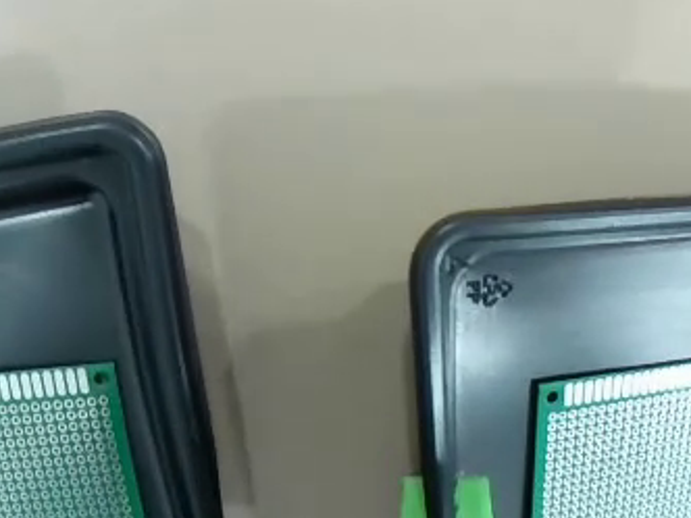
camera depth of pixel (84, 277): 14.4 cm
pixel (84, 277) to pixel (28, 344) dist: 1.9 cm
range pixel (556, 90) to pixel (169, 292): 9.3 cm
pixel (498, 402) compared to pixel (169, 292), nearer: pixel (169, 292)
viewer distance to pixel (28, 344): 14.5 cm
point-to-point distance pixel (498, 402)–pixel (121, 59): 10.2 cm
